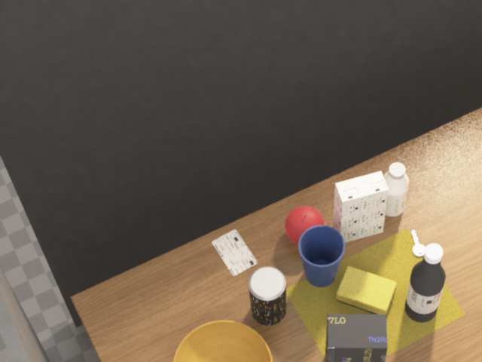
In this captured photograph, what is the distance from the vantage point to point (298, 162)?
2719 mm

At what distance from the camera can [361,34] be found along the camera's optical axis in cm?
239.3

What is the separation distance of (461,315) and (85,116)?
2.645 feet

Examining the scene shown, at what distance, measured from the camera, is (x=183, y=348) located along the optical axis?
2.008 meters

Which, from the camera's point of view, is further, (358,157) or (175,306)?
(358,157)

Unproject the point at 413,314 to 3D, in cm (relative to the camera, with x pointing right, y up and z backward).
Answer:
(31.3, -24.2, -203.8)

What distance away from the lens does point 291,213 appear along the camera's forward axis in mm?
2118

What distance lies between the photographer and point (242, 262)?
7.000ft

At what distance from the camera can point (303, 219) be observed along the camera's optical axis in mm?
2096

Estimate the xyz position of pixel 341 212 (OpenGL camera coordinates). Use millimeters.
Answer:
(183, -57, -2037)

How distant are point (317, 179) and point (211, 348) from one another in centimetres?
89.1

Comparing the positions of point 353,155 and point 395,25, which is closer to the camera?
point 395,25

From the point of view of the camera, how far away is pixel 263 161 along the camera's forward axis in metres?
2.634

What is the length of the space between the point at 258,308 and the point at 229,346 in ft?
0.313

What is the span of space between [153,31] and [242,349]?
60.4 cm

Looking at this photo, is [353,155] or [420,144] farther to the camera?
[353,155]

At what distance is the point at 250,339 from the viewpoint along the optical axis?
2.022 metres

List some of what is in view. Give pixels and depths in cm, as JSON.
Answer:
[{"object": "box", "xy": [356, 338], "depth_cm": 185.4}, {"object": "cup", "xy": [321, 253], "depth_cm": 210.6}]
